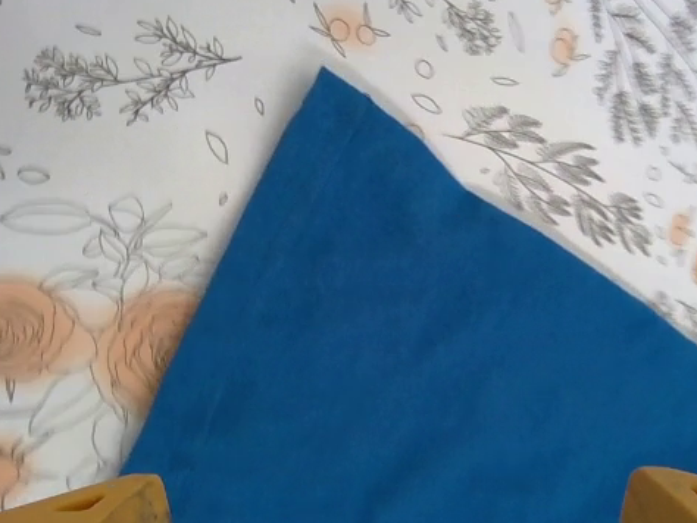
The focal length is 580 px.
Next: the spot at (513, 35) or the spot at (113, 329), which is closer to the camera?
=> spot at (113, 329)
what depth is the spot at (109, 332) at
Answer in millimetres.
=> 162
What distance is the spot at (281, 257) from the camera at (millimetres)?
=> 177
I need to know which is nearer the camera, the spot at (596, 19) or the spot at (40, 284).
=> spot at (40, 284)
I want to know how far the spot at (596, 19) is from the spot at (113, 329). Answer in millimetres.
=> 207
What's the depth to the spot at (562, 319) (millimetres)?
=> 219
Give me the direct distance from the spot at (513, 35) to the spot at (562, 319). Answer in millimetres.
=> 107
